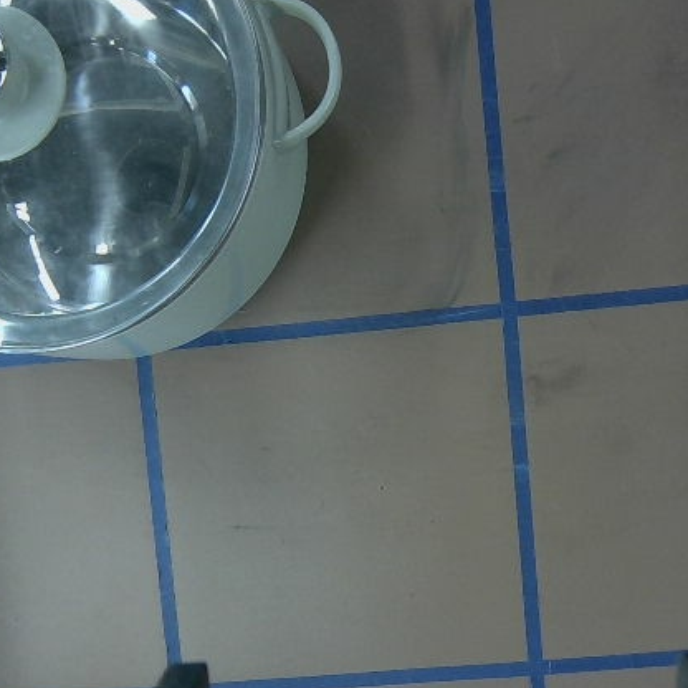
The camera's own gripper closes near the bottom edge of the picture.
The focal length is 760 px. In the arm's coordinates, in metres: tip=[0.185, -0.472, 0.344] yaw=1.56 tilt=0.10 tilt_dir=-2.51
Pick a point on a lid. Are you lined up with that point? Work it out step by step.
Lid: pixel (40, 207)
Where the gripper would land: (434, 473)
Offset right in the image ≈ -0.227 m
Offset up in the image ≈ 0.166 m
Image right, in the arm's axes = (cos(yaw), sin(yaw)) = (cos(1.56), sin(1.56)) = (0.011, 1.000)
Image up, in the arm's axes = (-sin(yaw), cos(yaw)) = (-1.000, 0.011)
Move = offset right * image right + offset up * image up = -0.227 * (0.011, 1.000) + 0.166 * (-1.000, 0.011) = (-0.168, -0.225) m
Target = tip + move = (0.185, -0.472) + (-0.168, -0.225) = (0.017, -0.697) m
Length of the move = sqrt((-0.168)^2 + (-0.225)^2) = 0.281 m
Lined up (within 0.02 m)? 0.281 >= 0.02, so no
